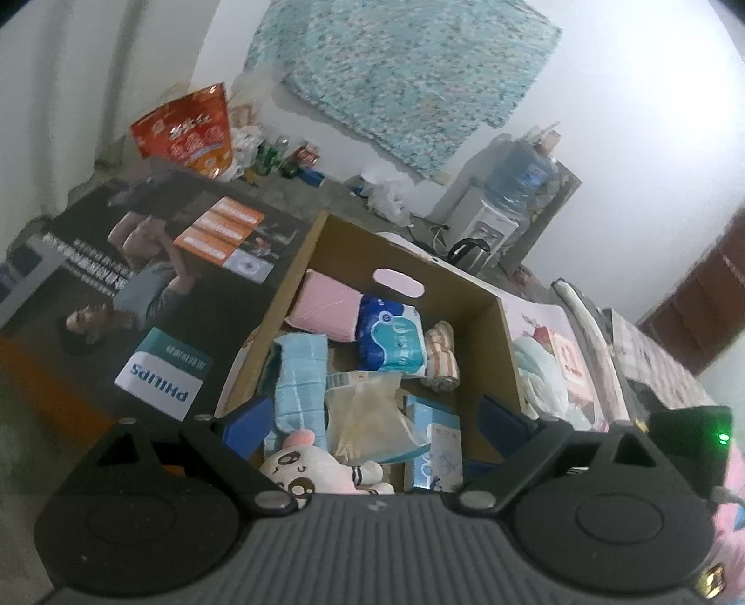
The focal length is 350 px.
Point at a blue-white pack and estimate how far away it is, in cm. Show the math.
Position in the image: (389, 328)
Edges: (356, 331), (424, 342)
Span in the image = √((424 - 356)² + (342 - 331)²) = 69 px
True span ≈ 8.9 cm
Distance = focal length · true span / span in the image = 350 · 8.9 / 69 = 45.1 cm
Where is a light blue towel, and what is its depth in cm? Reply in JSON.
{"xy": [301, 385], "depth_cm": 34.2}
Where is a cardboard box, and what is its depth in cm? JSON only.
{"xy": [337, 248], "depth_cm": 47.9}
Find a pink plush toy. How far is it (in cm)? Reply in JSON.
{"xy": [301, 469], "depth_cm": 24.7}
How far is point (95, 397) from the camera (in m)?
0.284
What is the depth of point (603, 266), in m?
2.196
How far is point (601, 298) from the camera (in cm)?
239.1
